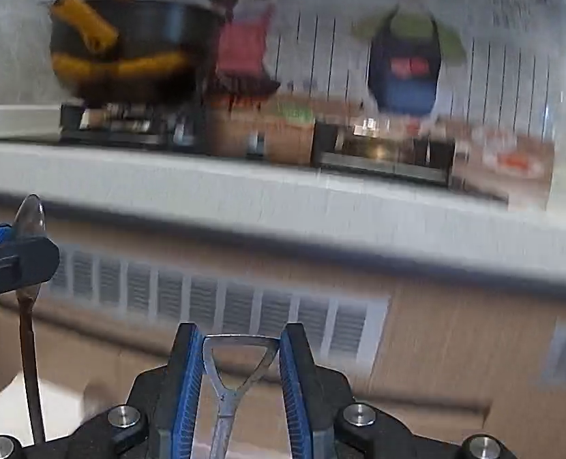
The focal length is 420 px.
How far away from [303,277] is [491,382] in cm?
24.1

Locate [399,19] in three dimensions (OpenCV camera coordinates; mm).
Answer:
(271, -468, 834)

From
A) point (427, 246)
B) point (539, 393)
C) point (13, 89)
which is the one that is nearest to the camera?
point (427, 246)

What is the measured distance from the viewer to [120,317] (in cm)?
44.7

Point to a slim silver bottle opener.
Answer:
[227, 419]

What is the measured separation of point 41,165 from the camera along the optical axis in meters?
0.39

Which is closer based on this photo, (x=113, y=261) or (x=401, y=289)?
(x=401, y=289)

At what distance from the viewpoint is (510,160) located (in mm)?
862

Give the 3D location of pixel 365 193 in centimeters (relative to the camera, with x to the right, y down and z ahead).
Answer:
(7.0, -3.0, 34.9)

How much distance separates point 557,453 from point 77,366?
64.3 cm

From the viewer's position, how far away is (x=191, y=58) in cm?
60.8

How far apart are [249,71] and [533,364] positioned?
81.5 cm

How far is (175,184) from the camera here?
1.230ft

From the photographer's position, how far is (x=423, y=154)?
0.58 metres

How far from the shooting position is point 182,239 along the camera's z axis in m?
0.41

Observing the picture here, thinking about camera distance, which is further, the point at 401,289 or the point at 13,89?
the point at 13,89

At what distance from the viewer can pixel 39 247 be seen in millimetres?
151

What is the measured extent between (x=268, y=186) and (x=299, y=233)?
4.9 cm
